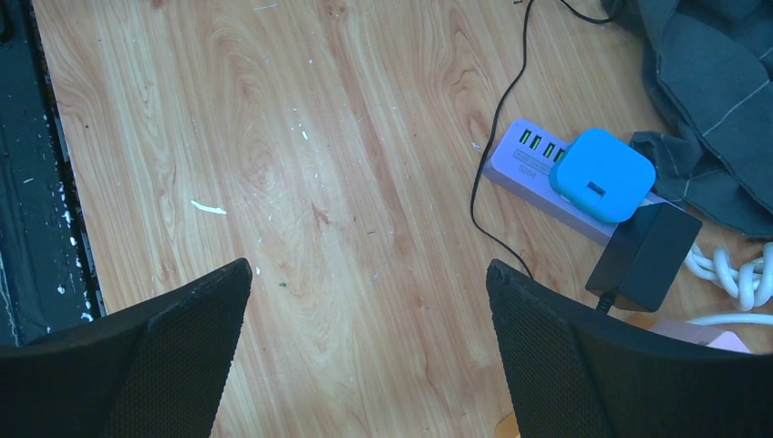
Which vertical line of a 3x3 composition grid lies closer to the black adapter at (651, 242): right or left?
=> right
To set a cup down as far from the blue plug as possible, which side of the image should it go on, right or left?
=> left
